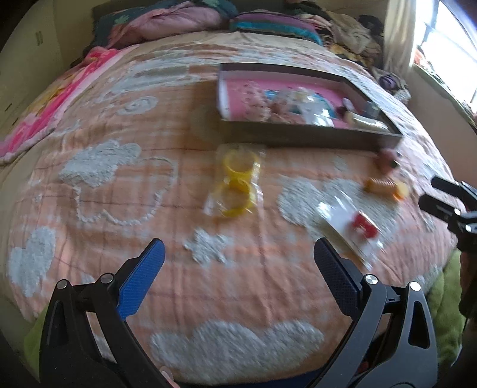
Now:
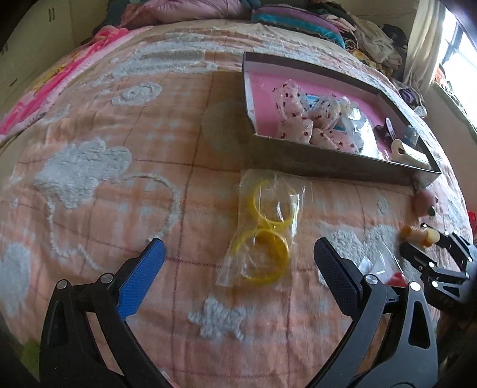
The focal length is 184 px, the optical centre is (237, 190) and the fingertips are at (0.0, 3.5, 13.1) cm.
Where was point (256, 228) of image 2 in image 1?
[228, 178]
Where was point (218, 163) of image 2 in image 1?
[202, 146]
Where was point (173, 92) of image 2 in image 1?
[166, 102]
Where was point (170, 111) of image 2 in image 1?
[165, 115]
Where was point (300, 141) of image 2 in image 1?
[256, 120]
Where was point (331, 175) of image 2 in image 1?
[287, 144]
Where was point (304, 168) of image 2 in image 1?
[262, 139]
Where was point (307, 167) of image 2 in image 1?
[265, 139]
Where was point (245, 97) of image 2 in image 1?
[219, 99]
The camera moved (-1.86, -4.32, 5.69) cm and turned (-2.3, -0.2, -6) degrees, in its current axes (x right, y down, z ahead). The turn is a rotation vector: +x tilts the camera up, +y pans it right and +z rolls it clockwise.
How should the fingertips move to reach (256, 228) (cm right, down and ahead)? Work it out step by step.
Match in image 1: (228, 178)
Lens distortion: small
With the camera's turn undone = (228, 178) rotated by (2.3, 0.2, 6) degrees = (230, 170)
Shift in y = 170 - 228 = -58 px
Pixels from centre = 170 - 190 = -20 px
Depth = (focal length × move down - pixels from centre × move ahead) / shift = (184 × (-4.32) - (-20) × 5.69) / (-58) = (-794.88 - (-113.8)) / (-58) = -681.08 / (-58) = 11.7 cm
Right of the camera = (x - centre x) × depth / focal length = (256 - 237) × 11.7 / 184 = 1.2 cm
Down from the camera = (y - centre y) × depth / focal length = (228 - 190) × 11.7 / 184 = 2.4 cm
Offset = (right, down, depth) - fingertips = (1.2, 2.4, 11.7) - (0.0, 3.5, 13.1) = (1.2, -1.1, -1.4) cm
Between the fingers? maybe
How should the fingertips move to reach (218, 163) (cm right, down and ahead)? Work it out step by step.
Match in image 1: (202, 146)
Lens distortion: too large to triangulate
Estimated depth ≈ 15.1 cm
Right of the camera = (x - centre x) × depth / focal length = (218 - 237) × 15.1 / 184 = -1.6 cm
Down from the camera = (y - centre y) × depth / focal length = (163 - 190) × 15.1 / 184 = -2.2 cm
Offset = (right, down, depth) - fingertips = (-1.6, -2.2, 15.1) - (0.0, 3.5, 13.1) = (-1.6, -5.7, 2.0) cm
Between the fingers? no
